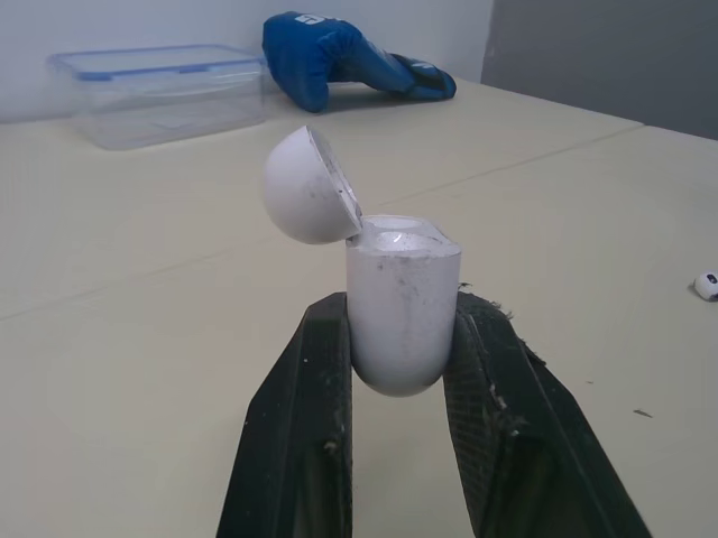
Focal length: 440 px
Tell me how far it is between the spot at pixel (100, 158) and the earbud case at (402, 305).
Around 16.9 inches
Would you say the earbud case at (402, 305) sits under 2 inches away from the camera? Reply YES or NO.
NO
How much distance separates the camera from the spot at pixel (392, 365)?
Around 3.1 inches
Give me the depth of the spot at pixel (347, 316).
Around 3.2 inches
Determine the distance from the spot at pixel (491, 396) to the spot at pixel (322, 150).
Around 1.9 inches
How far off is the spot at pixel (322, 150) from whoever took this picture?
Around 2.9 inches
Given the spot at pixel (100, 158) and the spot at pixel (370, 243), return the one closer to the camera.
The spot at pixel (370, 243)
